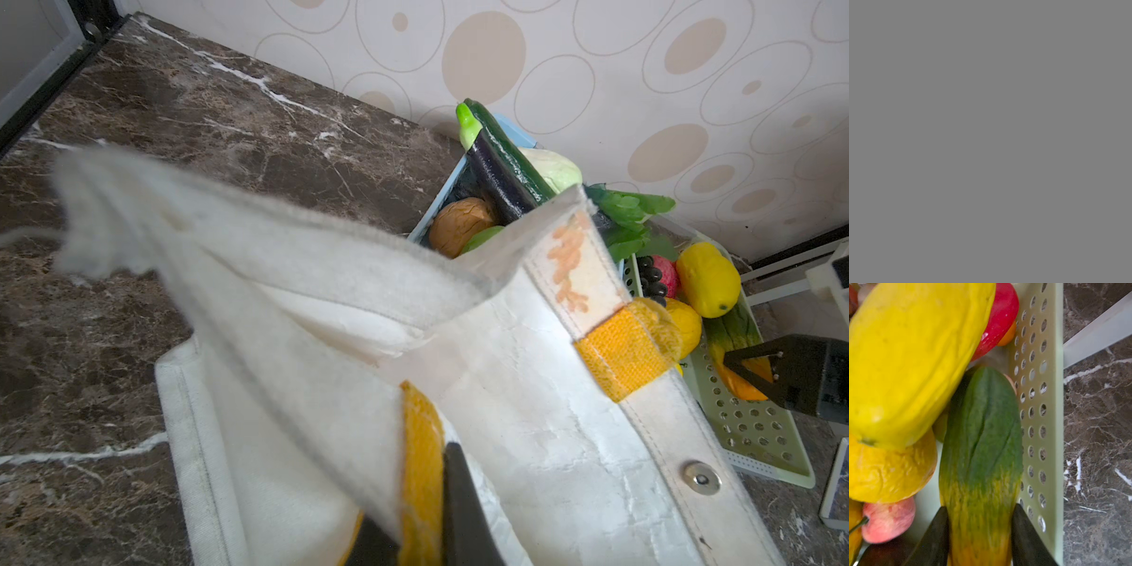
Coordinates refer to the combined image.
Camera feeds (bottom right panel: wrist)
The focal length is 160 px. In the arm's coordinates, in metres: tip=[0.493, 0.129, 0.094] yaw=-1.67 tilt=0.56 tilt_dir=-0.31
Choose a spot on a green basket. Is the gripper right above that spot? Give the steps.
Green basket: at (1036, 405)
Where the gripper would land: (978, 513)
Error right in the picture ≈ 0.047 m
Error up in the picture ≈ 0.065 m
Picture right, in the arm's axes = (cos(yaw), sin(yaw)) = (cos(-1.67), sin(-1.67)) = (-0.099, -0.995)
Picture up, in the arm's axes = (-sin(yaw), cos(yaw)) = (0.995, -0.099)
Move = error right * picture right + error up * picture up = 0.047 * (-0.099, -0.995) + 0.065 * (0.995, -0.099) = (0.060, -0.053) m
Target = tip + move = (0.493, 0.129) + (0.060, -0.053) = (0.553, 0.076) m
Distance to move = sqrt(0.060^2 + (-0.053)^2) = 0.080 m
Lined up (within 0.02 m)? 0.080 >= 0.02, so no
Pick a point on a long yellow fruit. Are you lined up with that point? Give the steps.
Long yellow fruit: at (906, 363)
Where the gripper would land: (978, 513)
Error right in the picture ≈ -0.032 m
Error up in the picture ≈ 0.067 m
Picture right, in the arm's axes = (cos(yaw), sin(yaw)) = (cos(-1.67), sin(-1.67)) = (-0.099, -0.995)
Picture up, in the arm's axes = (-sin(yaw), cos(yaw)) = (0.995, -0.099)
Move = error right * picture right + error up * picture up = -0.032 * (-0.099, -0.995) + 0.067 * (0.995, -0.099) = (0.070, 0.025) m
Target = tip + move = (0.493, 0.129) + (0.070, 0.025) = (0.563, 0.154) m
Distance to move = sqrt(0.070^2 + 0.025^2) = 0.074 m
Lined up (within 0.02 m)? 0.074 >= 0.02, so no
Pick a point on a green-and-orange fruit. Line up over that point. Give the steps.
Green-and-orange fruit: at (981, 429)
Where the gripper would land: (978, 513)
Error right in the picture ≈ -0.002 m
Error up in the picture ≈ 0.046 m
Picture right, in the arm's axes = (cos(yaw), sin(yaw)) = (cos(-1.67), sin(-1.67)) = (-0.099, -0.995)
Picture up, in the arm's axes = (-sin(yaw), cos(yaw)) = (0.995, -0.099)
Move = error right * picture right + error up * picture up = -0.002 * (-0.099, -0.995) + 0.046 * (0.995, -0.099) = (0.046, -0.003) m
Target = tip + move = (0.493, 0.129) + (0.046, -0.003) = (0.539, 0.126) m
Distance to move = sqrt(0.046^2 + (-0.003)^2) = 0.046 m
Already lined up (within 0.02 m)? 0.046 >= 0.02, so no
